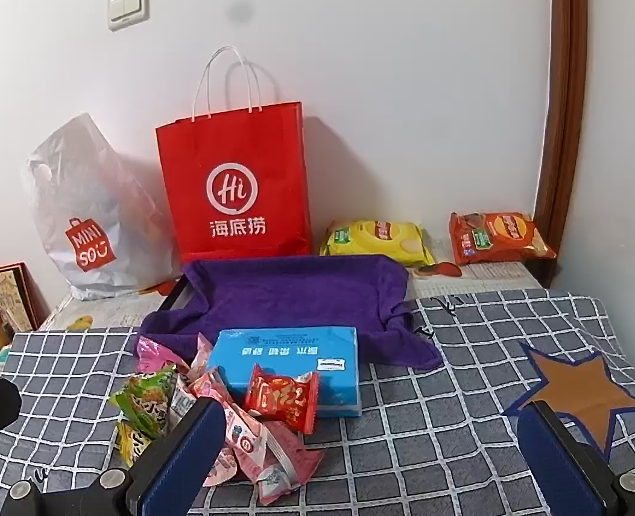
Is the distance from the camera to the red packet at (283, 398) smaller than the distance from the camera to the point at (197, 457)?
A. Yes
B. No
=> B.
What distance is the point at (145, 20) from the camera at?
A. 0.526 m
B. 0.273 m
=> A.
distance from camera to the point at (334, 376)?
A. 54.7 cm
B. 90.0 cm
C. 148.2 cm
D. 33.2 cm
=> D.
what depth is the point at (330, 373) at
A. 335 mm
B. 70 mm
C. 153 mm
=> A.
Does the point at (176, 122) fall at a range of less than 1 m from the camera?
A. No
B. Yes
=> B.
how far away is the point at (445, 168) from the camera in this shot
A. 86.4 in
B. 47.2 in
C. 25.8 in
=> C.
